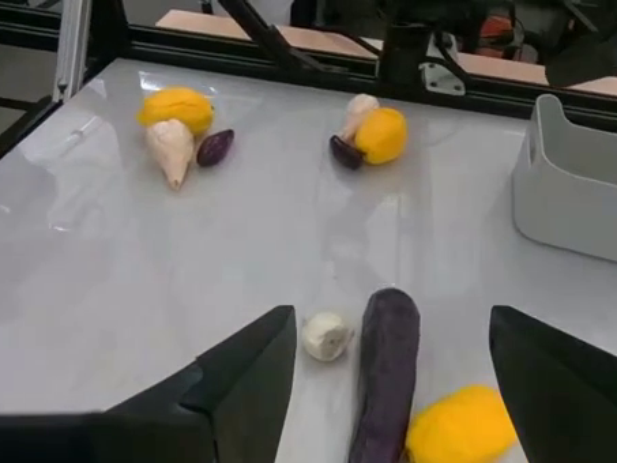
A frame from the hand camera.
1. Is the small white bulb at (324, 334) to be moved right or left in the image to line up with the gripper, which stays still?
right
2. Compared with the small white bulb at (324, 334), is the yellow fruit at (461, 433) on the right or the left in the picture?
right
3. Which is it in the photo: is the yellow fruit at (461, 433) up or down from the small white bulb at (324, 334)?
down
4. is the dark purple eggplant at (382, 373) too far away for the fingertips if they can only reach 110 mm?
yes
